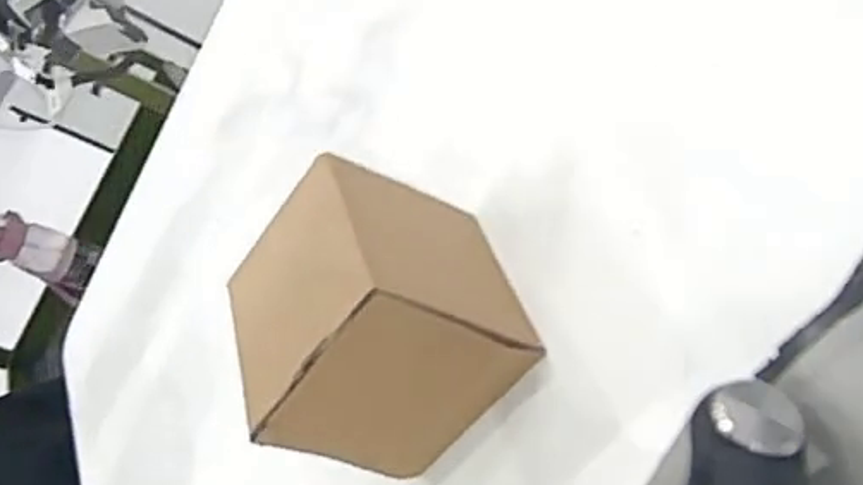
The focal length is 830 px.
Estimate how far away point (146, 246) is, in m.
0.71
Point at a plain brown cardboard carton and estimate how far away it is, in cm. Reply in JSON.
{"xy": [380, 327], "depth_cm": 28.1}
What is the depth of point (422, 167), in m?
0.41
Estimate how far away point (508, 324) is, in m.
0.30
